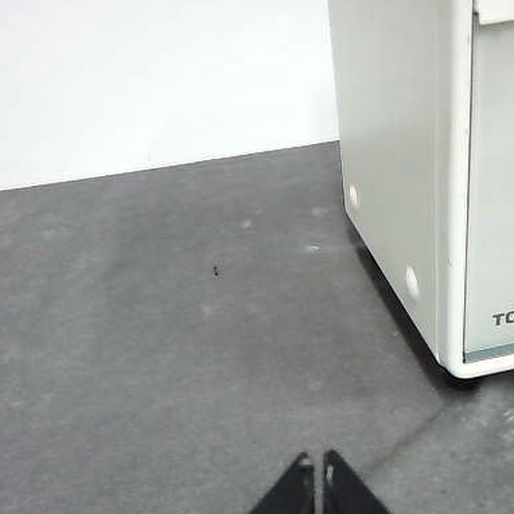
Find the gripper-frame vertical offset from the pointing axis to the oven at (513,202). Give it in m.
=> up 0.032 m
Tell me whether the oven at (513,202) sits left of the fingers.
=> no
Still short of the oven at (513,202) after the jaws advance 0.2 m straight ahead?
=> no
